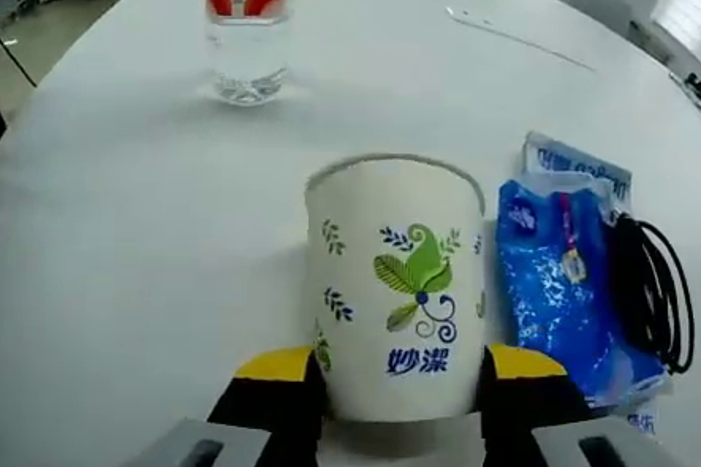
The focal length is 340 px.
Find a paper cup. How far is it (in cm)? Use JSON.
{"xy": [394, 290], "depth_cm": 8.9}
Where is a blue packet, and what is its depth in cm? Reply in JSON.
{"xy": [553, 235], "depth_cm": 17.4}
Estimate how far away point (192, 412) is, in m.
0.093
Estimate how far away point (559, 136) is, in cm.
28.6
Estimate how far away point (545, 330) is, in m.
0.140
